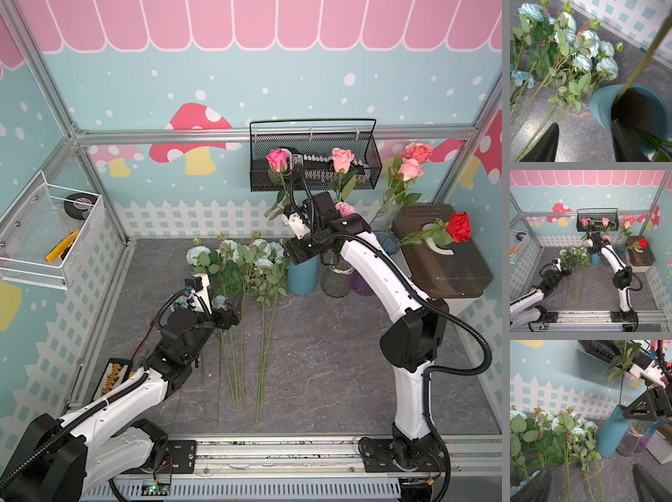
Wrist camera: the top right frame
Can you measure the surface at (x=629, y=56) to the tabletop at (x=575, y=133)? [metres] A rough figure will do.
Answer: Approximately 0.32 metres.
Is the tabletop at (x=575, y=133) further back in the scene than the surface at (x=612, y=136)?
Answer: yes
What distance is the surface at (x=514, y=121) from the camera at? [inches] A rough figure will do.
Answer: Around 12 inches.
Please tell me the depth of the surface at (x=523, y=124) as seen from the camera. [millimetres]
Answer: Around 296 millimetres.
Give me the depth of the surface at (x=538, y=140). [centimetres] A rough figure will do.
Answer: Maybe 29 centimetres.
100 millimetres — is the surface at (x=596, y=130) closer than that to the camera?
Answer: no
